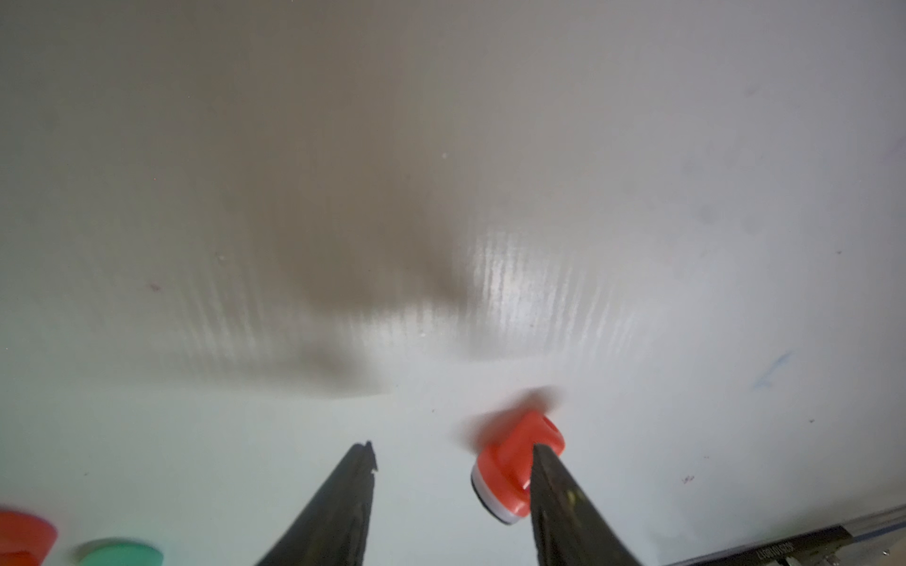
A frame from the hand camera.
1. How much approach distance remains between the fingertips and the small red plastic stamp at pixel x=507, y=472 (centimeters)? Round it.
Around 2 centimeters to go.
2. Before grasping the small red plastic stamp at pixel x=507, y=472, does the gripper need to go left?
No.
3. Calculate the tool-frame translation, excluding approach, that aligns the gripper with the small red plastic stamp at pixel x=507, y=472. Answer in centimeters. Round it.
Shift 2 centimeters to the right and 3 centimeters down.
